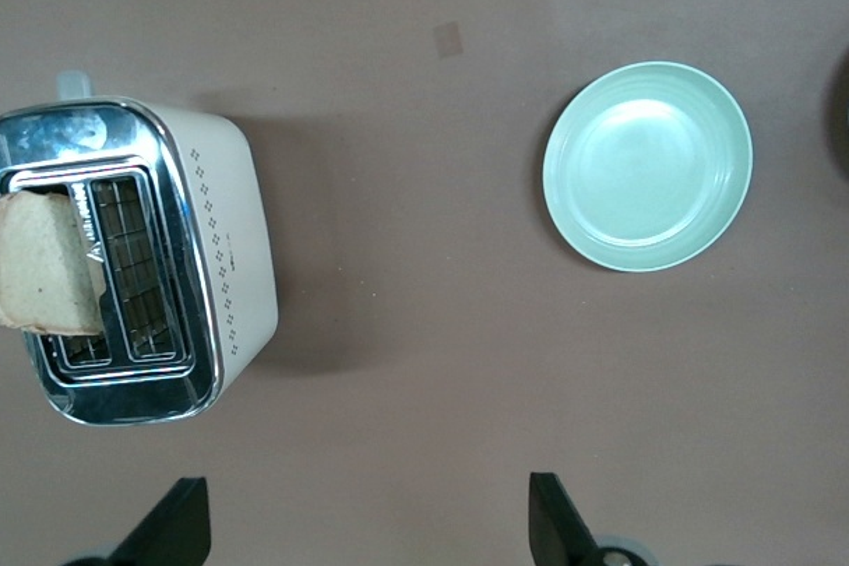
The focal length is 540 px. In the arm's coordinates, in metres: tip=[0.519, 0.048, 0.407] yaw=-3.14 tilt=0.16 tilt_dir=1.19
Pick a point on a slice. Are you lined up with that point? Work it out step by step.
Slice: at (31, 283)
Going straight down, the gripper lands at: (420, 247)
Offset right in the picture ≈ -0.264 m
Offset up in the picture ≈ 0.015 m (measured in the arm's xy plane; from this camera angle, the point appears below the landing spot)
Picture right, in the arm's axes = (cos(yaw), sin(yaw)) = (cos(-3.14), sin(-3.14)) = (-1.000, -0.002)
Picture up, in the arm's axes = (-sin(yaw), cos(yaw)) = (0.002, -1.000)
Move = offset right · picture right + offset up · picture up = -0.264 · (-1.000, -0.002) + 0.015 · (0.002, -1.000) = (0.264, -0.014) m
Target = tip + move = (0.519, 0.048) + (0.264, -0.014) = (0.783, 0.034) m
Distance to move = √(0.264² + (-0.014)²) = 0.264 m
Lined up (within 0.02 m)? 0.264 ≥ 0.02, so no
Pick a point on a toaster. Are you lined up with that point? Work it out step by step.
Toaster: at (158, 179)
Going straight down, the gripper lands at: (420, 247)
Offset right in the picture ≈ -0.179 m
Offset up in the picture ≈ 0.083 m
Picture right, in the arm's axes = (cos(yaw), sin(yaw)) = (cos(-3.14), sin(-3.14)) = (-1.000, -0.002)
Picture up, in the arm's axes = (-sin(yaw), cos(yaw)) = (0.002, -1.000)
Move = offset right · picture right + offset up · picture up = -0.179 · (-1.000, -0.002) + 0.083 · (0.002, -1.000) = (0.179, -0.083) m
Target = tip + move = (0.519, 0.048) + (0.179, -0.083) = (0.698, -0.035) m
Distance to move = √(0.179² + (-0.083)²) = 0.197 m
Lined up (within 0.02 m)? 0.197 ≥ 0.02, so no
